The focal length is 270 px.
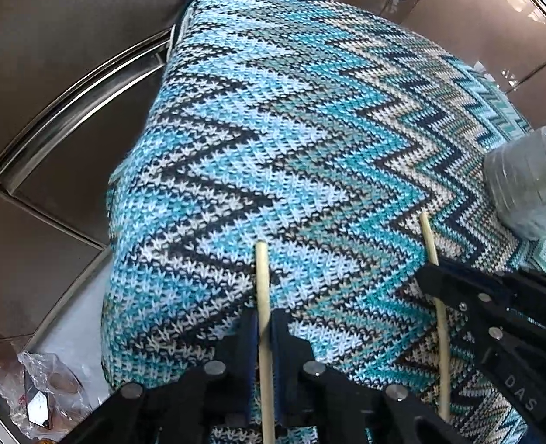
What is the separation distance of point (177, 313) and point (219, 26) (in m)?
0.20

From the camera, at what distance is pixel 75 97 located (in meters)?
0.17

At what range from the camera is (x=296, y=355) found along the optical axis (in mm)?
85

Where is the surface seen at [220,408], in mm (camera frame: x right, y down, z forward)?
(-15, 54, 63)

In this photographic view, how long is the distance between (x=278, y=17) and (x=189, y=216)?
18.9cm

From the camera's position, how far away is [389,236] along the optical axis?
14.6 centimetres

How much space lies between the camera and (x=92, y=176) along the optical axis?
0.861ft

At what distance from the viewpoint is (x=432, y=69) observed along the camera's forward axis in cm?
21.4

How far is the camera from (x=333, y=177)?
14.7 centimetres

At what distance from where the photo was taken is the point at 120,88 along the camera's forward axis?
20.2 cm

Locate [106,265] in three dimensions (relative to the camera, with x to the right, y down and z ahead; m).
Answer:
(-0.355, 0.085, 0.487)

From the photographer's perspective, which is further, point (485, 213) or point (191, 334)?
point (485, 213)

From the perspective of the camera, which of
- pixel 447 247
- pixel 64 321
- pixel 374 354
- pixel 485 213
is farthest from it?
pixel 64 321

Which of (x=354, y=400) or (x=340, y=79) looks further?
(x=340, y=79)

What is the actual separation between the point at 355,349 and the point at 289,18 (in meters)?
0.25

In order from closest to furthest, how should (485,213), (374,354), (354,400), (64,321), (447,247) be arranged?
(354,400), (374,354), (447,247), (485,213), (64,321)

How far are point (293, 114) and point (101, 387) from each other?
637 mm

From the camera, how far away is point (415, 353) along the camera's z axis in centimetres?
13.1

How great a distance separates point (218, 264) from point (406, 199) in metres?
0.12

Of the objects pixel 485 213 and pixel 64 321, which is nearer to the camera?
pixel 485 213

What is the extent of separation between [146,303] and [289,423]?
0.08 m

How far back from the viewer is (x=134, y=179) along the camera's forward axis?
126 millimetres

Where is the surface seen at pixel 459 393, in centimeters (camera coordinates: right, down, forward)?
(14.0, 12.1, 13.0)
